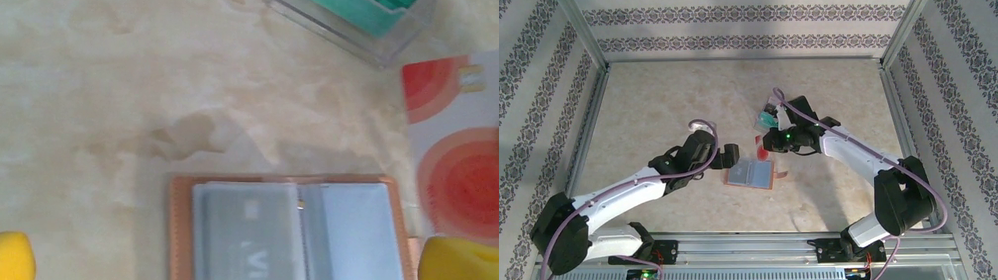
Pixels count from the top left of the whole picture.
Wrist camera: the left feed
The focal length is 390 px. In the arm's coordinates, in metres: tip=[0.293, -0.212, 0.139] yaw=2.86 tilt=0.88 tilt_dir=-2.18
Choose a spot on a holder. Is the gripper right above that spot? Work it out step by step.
Holder: at (294, 258)
Going straight down, the gripper lands at: (137, 258)
Gap right in the picture ≈ 0.087 m
Gap up in the picture ≈ 0.001 m
Picture right, in the arm's axes = (cos(yaw), sin(yaw)) = (cos(2.86), sin(2.86)) = (-0.961, 0.278)
Picture up, in the arm's axes = (-sin(yaw), cos(yaw)) = (-0.278, -0.961)
Move = gap right × picture right + gap up × picture up = 0.087 × (-0.961, 0.278) + 0.001 × (-0.278, -0.961) = (-0.084, 0.023) m
New position = tip + move = (0.293, -0.212) + (-0.084, 0.023) = (0.209, -0.189) m
Length of the move = √((-0.084)² + 0.023²) = 0.087 m
Lined up (within 0.02 m)? 0.087 ≥ 0.02, so no
